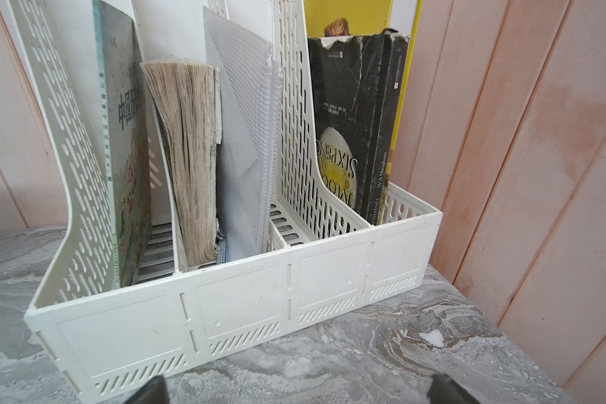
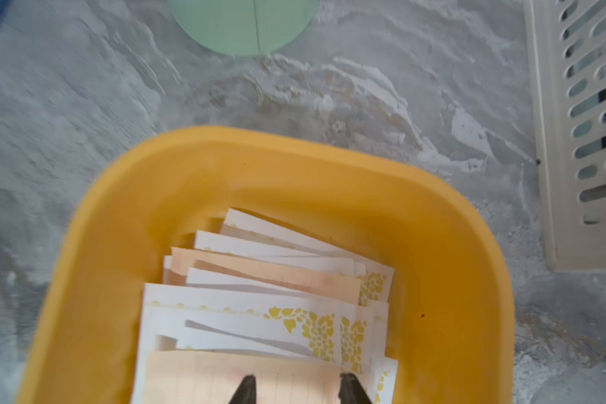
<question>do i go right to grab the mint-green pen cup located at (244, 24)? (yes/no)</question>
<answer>no</answer>
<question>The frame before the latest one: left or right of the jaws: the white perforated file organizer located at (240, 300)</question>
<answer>left</answer>
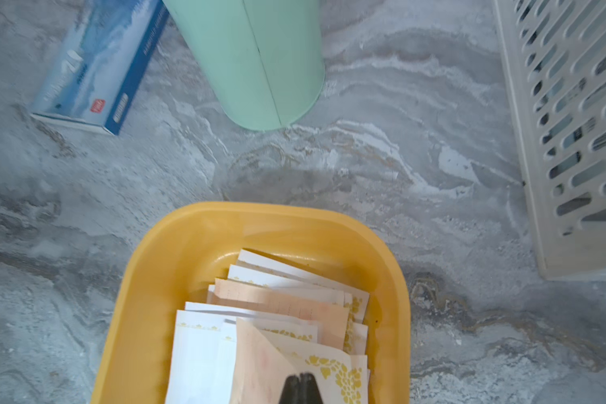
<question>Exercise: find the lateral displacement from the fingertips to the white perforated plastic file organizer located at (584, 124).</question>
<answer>right: 16.5 cm</answer>
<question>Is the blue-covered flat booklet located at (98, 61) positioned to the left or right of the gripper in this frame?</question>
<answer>left</answer>
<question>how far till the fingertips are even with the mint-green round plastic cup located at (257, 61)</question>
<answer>15.6 cm</answer>
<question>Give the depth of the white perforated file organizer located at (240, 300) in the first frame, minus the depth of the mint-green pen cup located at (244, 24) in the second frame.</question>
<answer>4.1 cm</answer>
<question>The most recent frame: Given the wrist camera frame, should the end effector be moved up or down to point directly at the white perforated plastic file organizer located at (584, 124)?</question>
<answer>up</answer>
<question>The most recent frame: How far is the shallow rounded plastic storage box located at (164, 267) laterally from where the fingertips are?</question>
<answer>left: 9.3 cm</answer>
